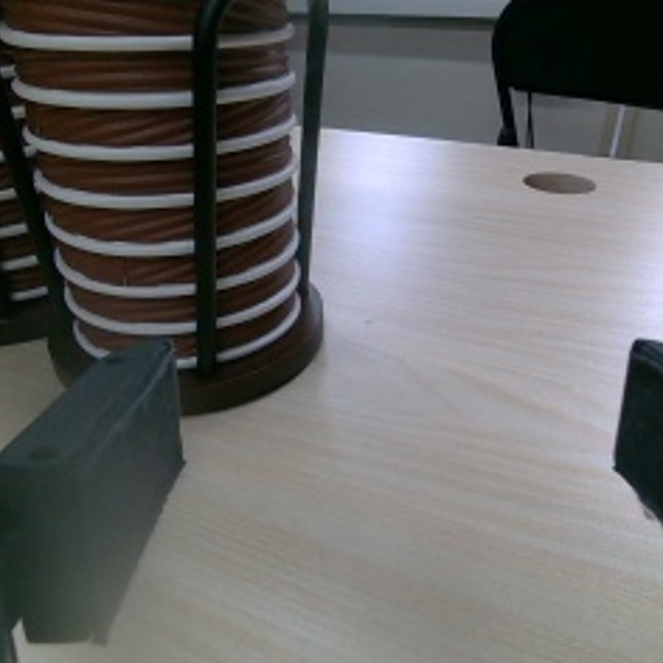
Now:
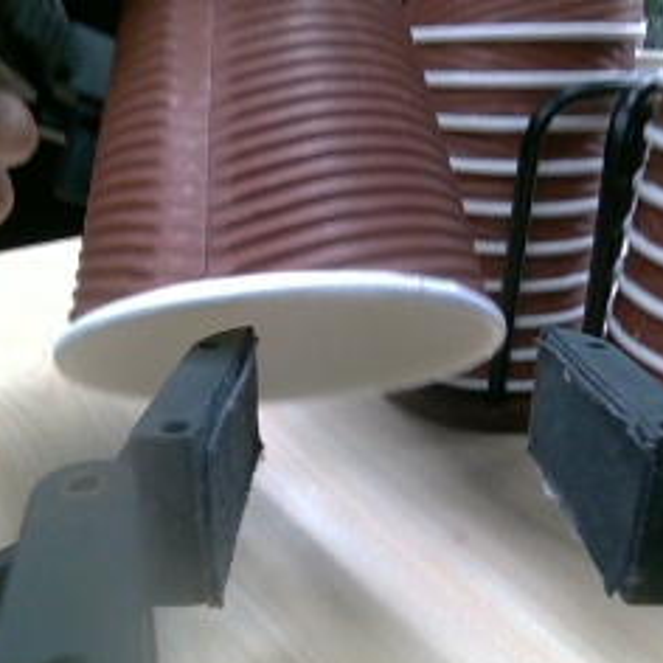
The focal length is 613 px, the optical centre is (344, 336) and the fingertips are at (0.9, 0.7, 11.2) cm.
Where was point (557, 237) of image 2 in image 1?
out of view
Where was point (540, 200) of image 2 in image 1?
out of view
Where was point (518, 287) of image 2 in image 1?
out of view
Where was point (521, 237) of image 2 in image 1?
out of view
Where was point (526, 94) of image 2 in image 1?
out of view
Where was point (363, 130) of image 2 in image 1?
out of view
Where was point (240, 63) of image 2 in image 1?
out of view
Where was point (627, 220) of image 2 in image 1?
[24, 120]
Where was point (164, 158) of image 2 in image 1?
out of view
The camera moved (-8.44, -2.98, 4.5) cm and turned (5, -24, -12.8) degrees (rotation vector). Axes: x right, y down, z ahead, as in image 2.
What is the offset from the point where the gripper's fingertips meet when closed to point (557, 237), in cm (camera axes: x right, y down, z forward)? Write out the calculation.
In image 1: out of view, so can't triangulate
Depth by eye ≈ 21.8 cm
Right of the camera = (x − centre x) × depth / focal length = (557 − 344) × 21.8 / 613 = 7.6 cm
Down from the camera = (y − centre y) × depth / focal length = (237 − 336) × 21.8 / 613 = -3.5 cm
Offset = (right, down, depth) − fingertips = (7.6, -3.5, 21.8) − (0.9, 0.7, 11.2) = (6.7, -4.2, 10.6) cm
Is that point where the fingertips would close? no
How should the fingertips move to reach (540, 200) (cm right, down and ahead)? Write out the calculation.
In image 1: out of view, so can't triangulate
Depth by eye ≈ 21.1 cm
Right of the camera = (x − centre x) × depth / focal length = (540 − 344) × 21.1 / 613 = 6.7 cm
Down from the camera = (y − centre y) × depth / focal length = (200 − 336) × 21.1 / 613 = -4.7 cm
Offset = (right, down, depth) − fingertips = (6.7, -4.7, 21.1) − (0.9, 0.7, 11.2) = (5.8, -5.4, 9.9) cm
Is that point where the fingertips would close? no
